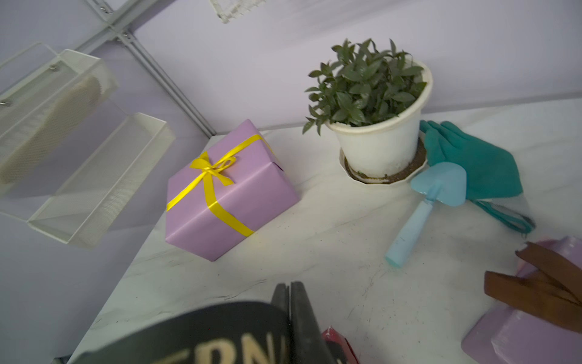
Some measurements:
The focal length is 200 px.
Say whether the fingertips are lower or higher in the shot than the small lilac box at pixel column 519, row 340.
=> Higher
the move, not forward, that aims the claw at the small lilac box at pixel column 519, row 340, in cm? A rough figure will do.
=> 20 right, 10 down
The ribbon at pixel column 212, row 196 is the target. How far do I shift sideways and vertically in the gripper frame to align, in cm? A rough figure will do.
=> 14 left, 11 down
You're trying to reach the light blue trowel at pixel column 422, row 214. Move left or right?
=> right
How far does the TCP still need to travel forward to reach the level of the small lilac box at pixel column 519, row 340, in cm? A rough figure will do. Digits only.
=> 4
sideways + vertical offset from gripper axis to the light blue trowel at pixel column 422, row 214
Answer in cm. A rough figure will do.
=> 20 right, 9 down
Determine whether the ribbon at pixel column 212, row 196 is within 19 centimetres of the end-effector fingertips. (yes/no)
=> No
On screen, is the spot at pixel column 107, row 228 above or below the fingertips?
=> Above
